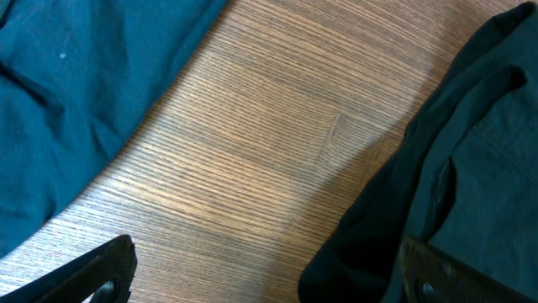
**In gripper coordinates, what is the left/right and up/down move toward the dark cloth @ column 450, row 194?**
Right by 13.0 cm and down by 3.9 cm

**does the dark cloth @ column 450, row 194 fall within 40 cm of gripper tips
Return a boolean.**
True

